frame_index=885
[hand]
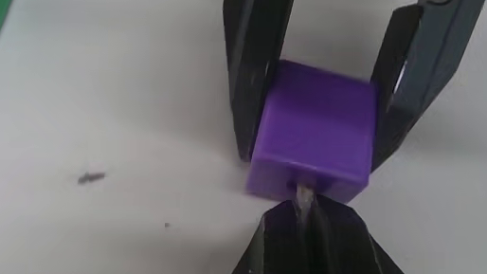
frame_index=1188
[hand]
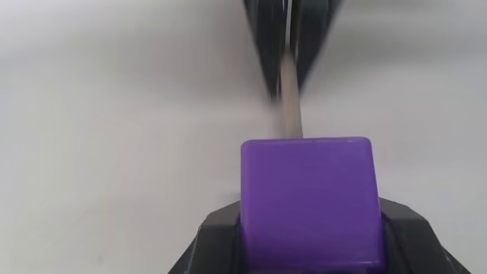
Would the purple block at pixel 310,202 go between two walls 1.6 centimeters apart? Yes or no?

no

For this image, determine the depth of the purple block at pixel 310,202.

Maybe 7.6 centimeters.

